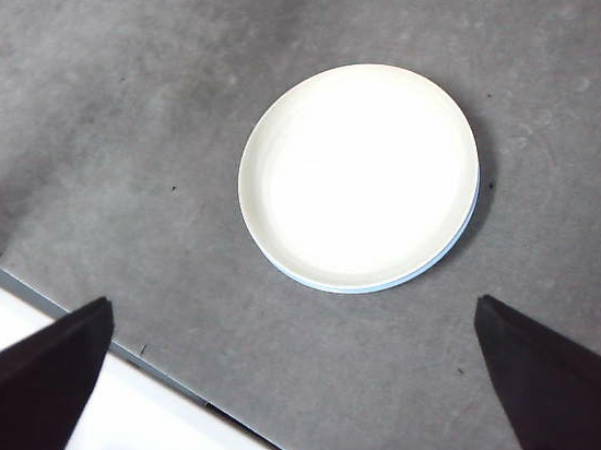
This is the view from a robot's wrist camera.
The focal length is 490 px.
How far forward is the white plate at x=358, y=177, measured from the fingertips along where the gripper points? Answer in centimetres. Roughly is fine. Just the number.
31

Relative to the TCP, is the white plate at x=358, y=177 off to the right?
Yes.

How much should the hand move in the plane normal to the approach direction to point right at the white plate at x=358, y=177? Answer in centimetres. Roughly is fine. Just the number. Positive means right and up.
6, -7

